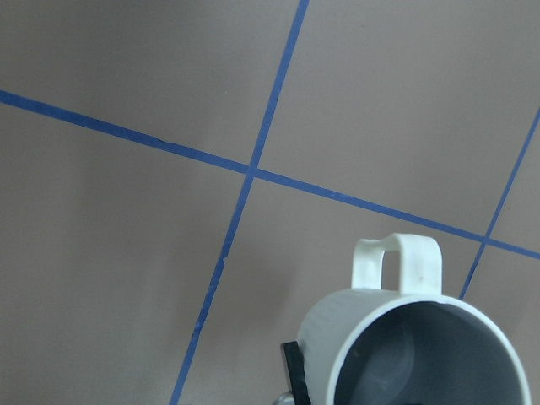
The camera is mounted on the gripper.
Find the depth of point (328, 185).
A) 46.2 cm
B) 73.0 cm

A) 46.2 cm

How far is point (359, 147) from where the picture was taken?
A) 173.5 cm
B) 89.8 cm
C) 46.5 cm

C) 46.5 cm

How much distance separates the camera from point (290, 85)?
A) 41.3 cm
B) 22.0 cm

A) 41.3 cm

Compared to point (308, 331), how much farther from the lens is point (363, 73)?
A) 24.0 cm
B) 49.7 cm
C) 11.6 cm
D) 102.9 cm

A) 24.0 cm

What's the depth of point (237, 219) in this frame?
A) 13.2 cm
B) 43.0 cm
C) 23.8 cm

B) 43.0 cm

